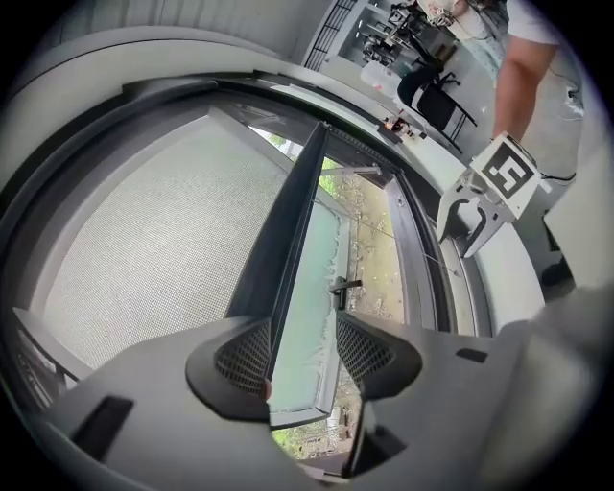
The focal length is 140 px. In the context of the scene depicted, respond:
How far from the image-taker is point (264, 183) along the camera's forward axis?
18.13 inches

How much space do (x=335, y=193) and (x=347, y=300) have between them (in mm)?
467

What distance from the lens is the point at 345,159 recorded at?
1.650 ft

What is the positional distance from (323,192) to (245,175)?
0.340m

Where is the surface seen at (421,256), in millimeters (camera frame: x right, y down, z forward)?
(266, 28, 279)

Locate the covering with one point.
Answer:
(145, 250)

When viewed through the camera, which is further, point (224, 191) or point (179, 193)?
point (224, 191)

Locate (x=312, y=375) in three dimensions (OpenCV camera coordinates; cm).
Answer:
(2.0, 38.8, 34.0)

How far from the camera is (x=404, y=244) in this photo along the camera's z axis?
0.378m

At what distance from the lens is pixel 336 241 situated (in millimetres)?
612

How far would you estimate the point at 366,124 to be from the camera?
1.499m

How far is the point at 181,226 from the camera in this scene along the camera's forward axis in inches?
10.26

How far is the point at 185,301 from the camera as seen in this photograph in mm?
227

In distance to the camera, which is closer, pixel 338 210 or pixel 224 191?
pixel 224 191

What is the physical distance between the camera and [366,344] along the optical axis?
7.8 cm

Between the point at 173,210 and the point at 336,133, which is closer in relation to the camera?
the point at 173,210

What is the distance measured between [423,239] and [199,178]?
1.929 ft

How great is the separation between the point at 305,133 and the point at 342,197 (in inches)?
12.77
